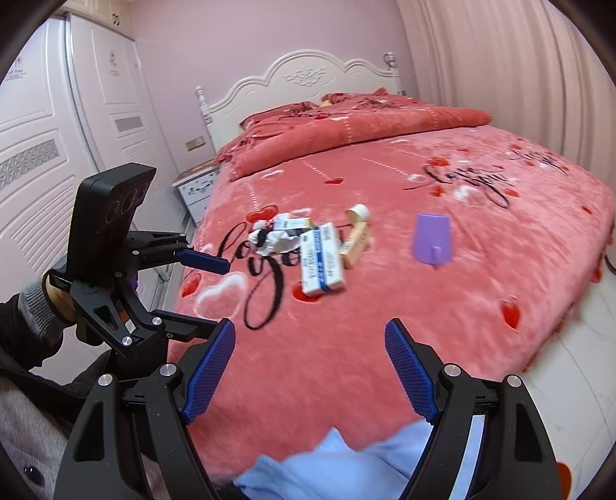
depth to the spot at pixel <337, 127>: 90.3 centimeters
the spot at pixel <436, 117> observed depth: 95.9 centimeters
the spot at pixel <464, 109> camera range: 100.2 centimeters
